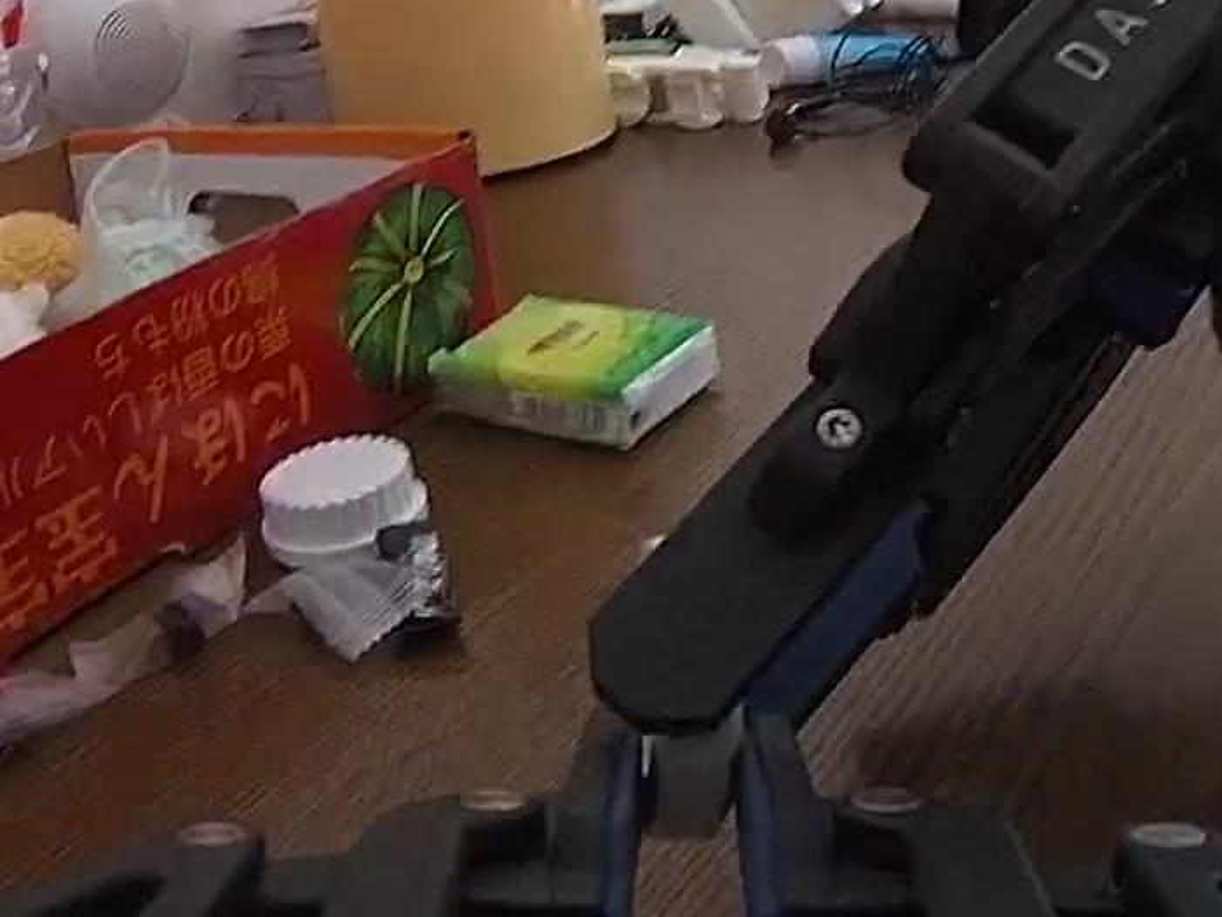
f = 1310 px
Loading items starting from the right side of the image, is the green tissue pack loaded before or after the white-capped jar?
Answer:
before
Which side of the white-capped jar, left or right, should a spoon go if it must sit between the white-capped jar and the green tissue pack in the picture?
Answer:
right
